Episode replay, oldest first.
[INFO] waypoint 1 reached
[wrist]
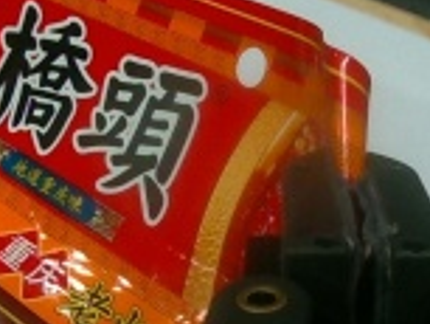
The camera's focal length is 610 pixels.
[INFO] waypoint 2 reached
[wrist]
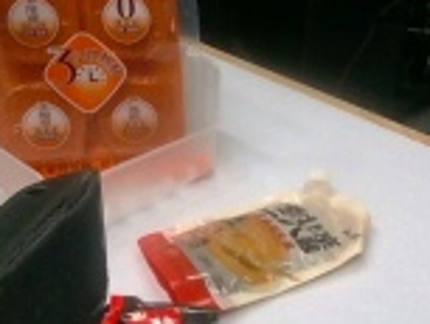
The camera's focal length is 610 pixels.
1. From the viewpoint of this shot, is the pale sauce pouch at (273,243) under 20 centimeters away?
no
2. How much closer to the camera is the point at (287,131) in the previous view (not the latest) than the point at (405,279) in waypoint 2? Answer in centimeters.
30.5 centimeters
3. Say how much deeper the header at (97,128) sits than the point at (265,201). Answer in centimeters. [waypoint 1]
2.7 centimeters
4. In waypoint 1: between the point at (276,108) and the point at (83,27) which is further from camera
the point at (83,27)
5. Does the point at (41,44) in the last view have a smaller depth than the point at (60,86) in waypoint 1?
no
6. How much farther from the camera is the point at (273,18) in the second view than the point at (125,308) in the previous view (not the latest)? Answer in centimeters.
170.3 centimeters
